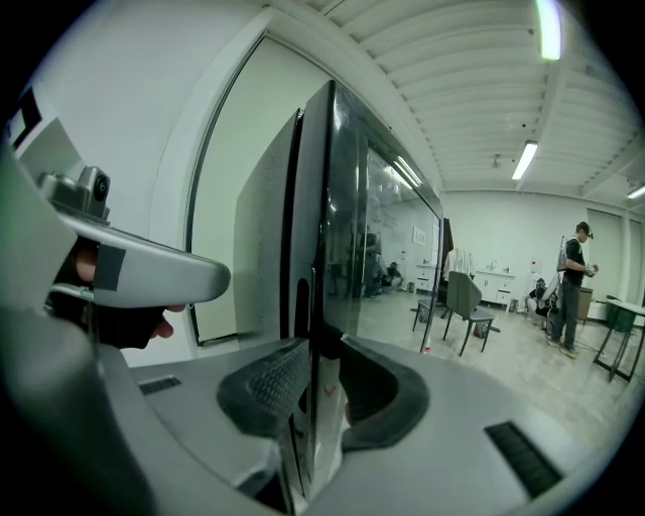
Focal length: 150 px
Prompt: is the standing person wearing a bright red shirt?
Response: No, the shirt is dark

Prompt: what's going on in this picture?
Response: A gripper with dark textured fingers is at the edge of a dark, glossy door-like panel in a white room, with a chair and a person standing in the background.

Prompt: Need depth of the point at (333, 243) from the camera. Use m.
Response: roughly 0.097 m

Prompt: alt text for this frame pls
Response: Gripper at a glossy door edge

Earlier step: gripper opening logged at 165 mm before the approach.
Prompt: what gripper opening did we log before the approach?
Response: 165 mm

